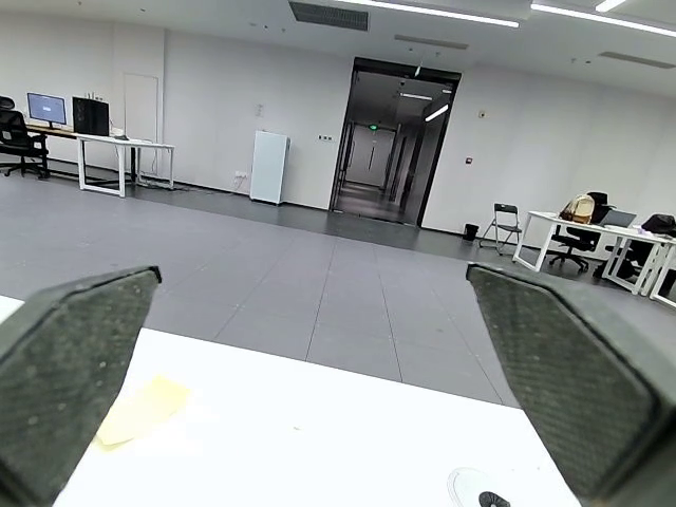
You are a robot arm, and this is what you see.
Q: How far does the camera sit from the spot at pixel (151, 399)?
A: 334 millimeters
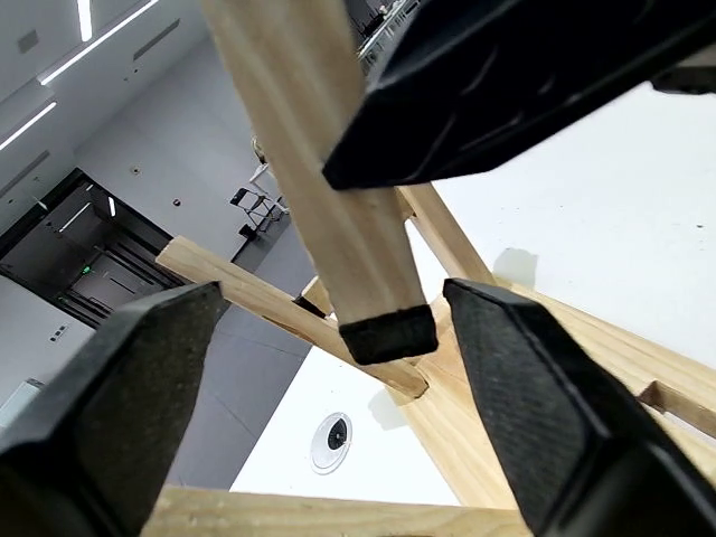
Q: How far does the camera sit from the spot at pixel (404, 439)?
A: 304 millimeters
